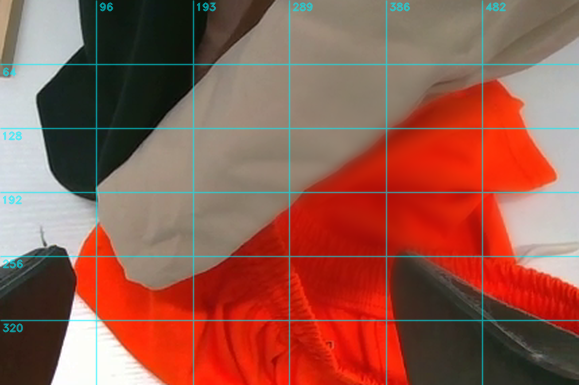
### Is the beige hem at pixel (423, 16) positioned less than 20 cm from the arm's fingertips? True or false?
True.

